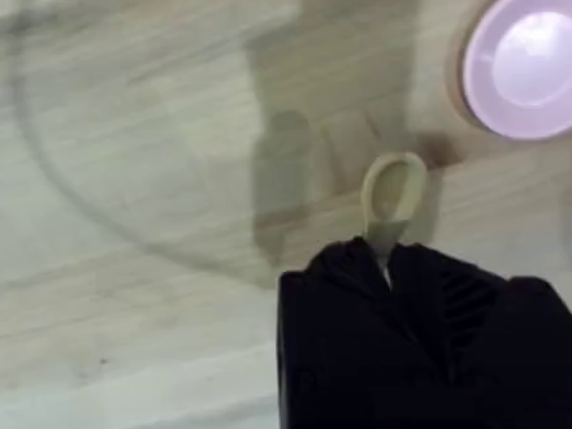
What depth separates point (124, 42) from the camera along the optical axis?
9.18 inches

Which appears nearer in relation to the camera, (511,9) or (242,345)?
(511,9)

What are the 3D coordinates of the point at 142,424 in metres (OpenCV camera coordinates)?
(-0.104, 0.151, 0.336)

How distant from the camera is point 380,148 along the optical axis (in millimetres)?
262

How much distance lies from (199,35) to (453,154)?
0.149 meters

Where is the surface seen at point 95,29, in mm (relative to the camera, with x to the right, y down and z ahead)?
(-93, -91, 230)

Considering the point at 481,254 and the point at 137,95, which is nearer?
the point at 137,95

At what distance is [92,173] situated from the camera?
26.0cm

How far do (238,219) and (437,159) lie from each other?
11.7 centimetres

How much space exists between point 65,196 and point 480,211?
23.9 cm

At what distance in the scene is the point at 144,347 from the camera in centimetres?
31.0

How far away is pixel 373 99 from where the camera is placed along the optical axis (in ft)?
0.823

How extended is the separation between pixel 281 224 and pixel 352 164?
5.4cm

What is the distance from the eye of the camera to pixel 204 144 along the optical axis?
0.257 metres

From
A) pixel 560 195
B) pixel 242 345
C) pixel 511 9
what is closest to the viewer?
pixel 511 9

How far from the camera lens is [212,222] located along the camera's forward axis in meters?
0.276

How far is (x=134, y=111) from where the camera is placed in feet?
0.811
